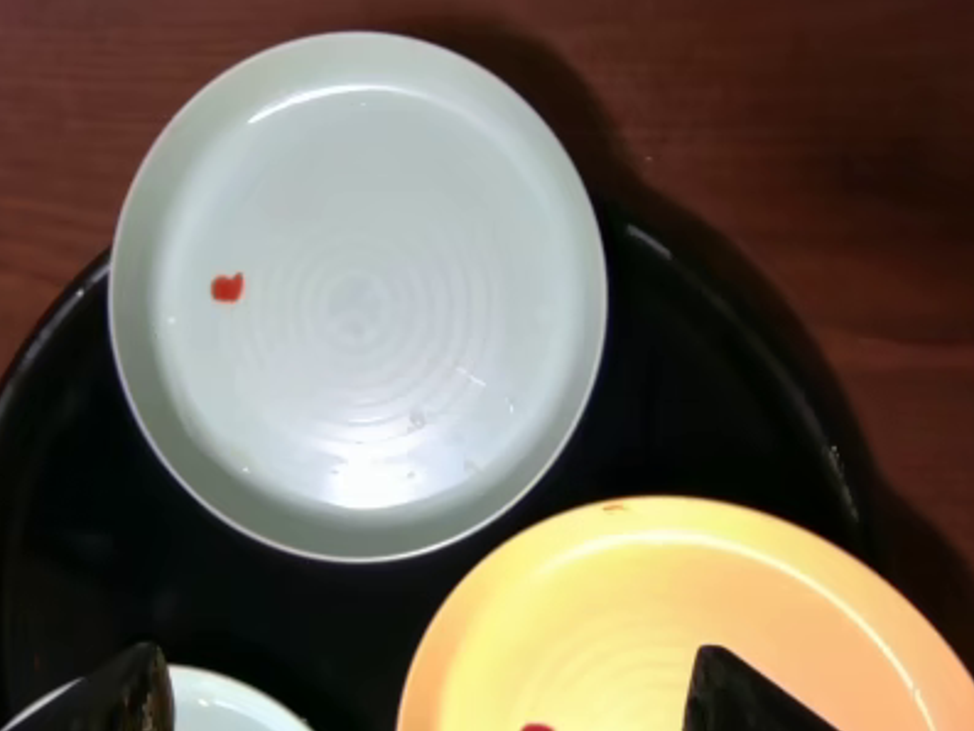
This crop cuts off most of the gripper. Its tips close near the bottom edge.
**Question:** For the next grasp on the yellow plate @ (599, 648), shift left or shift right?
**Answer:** right

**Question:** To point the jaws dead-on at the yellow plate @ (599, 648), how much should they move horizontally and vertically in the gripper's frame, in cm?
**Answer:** right by 6.2, down by 11.6

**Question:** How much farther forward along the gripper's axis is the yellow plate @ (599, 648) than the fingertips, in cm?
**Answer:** 14.9

